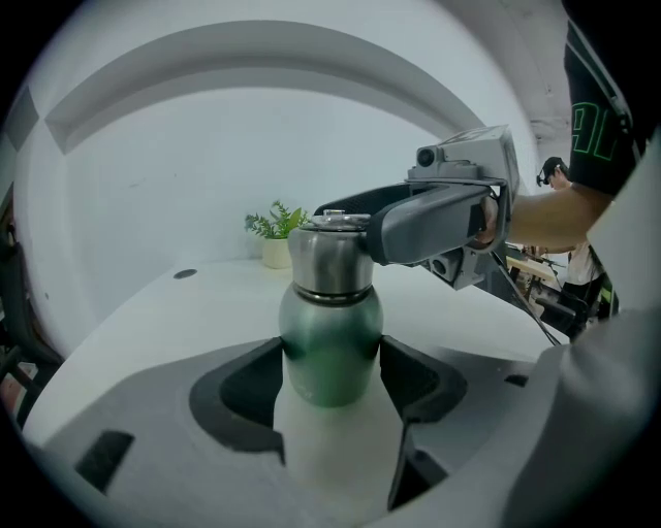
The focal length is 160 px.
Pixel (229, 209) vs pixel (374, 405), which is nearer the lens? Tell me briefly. Pixel (374, 405) is closer to the camera.
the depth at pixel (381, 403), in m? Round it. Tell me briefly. 0.10 m, roughly.
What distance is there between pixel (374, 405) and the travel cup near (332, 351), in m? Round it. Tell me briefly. They're about 0.08 m apart.
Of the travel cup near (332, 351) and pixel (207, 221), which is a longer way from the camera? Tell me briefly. It would be pixel (207, 221).
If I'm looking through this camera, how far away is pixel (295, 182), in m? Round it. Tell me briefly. The camera is 0.43 m from pixel (295, 182).
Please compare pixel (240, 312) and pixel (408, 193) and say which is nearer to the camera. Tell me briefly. Closer: pixel (408, 193)
